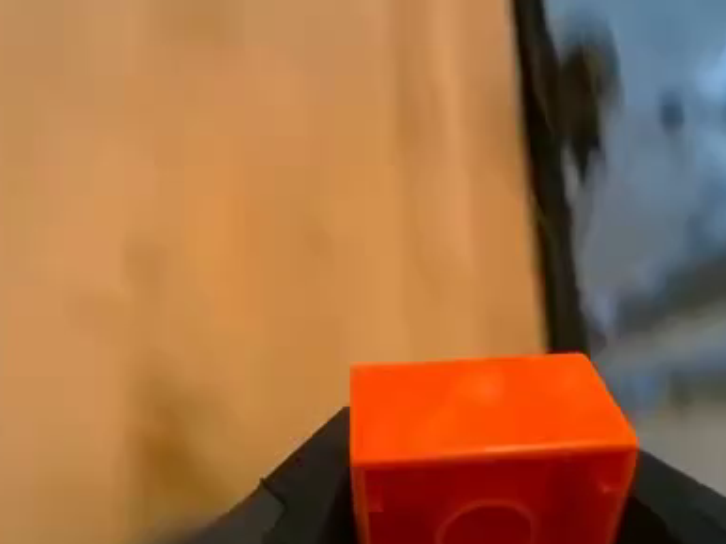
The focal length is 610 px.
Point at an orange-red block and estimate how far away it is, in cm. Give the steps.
Pixel: (493, 445)
Opposite edges: (356, 508), (621, 508)
Apparent span = 621 - 356 = 265 px
Actual span ≈ 3.1 cm
Depth = focal length · actual span / apparent span = 610 · 3.1 / 265 = 7.1 cm
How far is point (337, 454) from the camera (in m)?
0.08
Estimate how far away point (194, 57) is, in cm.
34.8
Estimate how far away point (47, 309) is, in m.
0.28
